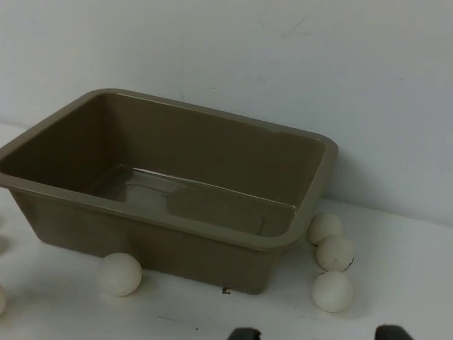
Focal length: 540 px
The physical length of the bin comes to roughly 31.7 centimetres.
